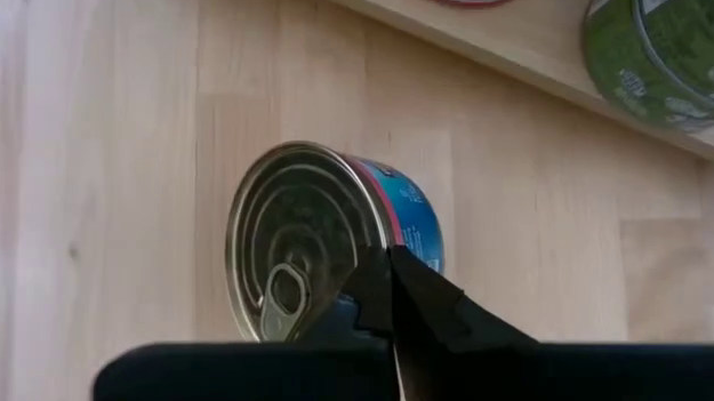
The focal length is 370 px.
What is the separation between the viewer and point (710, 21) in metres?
0.116

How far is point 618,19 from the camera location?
0.480 feet

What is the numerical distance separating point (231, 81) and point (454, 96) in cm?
12.6

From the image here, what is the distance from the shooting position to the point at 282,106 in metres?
0.207

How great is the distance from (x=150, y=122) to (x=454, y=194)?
0.572ft

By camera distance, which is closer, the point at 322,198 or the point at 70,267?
the point at 322,198

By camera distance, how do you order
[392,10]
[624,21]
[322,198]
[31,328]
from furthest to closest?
[31,328], [392,10], [624,21], [322,198]

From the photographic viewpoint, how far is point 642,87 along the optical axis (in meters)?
0.149

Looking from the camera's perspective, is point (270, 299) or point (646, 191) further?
point (646, 191)

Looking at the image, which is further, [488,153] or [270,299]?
[488,153]

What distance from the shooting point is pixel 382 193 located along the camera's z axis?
118mm

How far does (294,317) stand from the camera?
0.415 ft

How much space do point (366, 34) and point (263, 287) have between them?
153mm

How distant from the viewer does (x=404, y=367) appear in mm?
87

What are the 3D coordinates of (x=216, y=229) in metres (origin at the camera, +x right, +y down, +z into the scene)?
(-0.077, 0.016, 0.201)

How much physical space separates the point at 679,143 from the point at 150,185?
0.883 feet

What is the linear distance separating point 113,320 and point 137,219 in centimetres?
5.5

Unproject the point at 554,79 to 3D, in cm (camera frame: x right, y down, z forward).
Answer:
(9.0, -5.5, 16.9)

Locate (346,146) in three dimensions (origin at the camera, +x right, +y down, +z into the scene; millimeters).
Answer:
(-6, -30, 206)

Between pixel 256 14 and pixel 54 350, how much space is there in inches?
8.47

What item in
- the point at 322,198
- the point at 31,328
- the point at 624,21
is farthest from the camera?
the point at 31,328

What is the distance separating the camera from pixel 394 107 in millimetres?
208

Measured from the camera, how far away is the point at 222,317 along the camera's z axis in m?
0.198
